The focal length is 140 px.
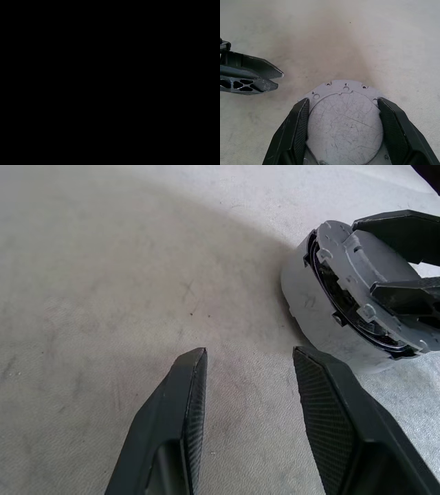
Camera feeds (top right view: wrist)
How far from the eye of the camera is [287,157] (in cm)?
6.3

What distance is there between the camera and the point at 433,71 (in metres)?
0.146

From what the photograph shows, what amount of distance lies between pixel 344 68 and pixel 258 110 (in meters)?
0.104

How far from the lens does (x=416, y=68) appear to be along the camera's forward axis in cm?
15.1

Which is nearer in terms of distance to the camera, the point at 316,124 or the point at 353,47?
the point at 316,124

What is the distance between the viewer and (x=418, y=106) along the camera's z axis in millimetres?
124

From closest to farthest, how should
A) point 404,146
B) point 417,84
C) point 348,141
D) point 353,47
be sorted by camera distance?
point 404,146, point 348,141, point 417,84, point 353,47

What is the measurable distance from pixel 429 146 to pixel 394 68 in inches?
4.25

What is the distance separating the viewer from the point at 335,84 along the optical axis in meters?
0.116

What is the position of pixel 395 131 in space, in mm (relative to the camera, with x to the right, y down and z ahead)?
(37, 27, 74)

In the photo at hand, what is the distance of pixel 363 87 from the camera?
0.114 metres

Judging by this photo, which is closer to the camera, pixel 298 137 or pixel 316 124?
pixel 298 137

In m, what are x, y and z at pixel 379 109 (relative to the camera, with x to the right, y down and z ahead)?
(0.037, 0.019, 0.098)

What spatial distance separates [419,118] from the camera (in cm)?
11.8

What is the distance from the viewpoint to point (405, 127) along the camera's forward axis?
6.8 cm

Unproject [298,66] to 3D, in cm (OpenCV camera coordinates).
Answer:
(-3.9, -2.1, 17.5)

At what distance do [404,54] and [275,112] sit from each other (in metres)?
0.162

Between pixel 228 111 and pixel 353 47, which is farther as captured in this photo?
pixel 353 47

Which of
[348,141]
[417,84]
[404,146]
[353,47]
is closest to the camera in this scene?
[404,146]

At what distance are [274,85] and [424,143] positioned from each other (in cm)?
12.1

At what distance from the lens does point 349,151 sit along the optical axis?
8.4 cm

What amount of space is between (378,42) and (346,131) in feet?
0.460
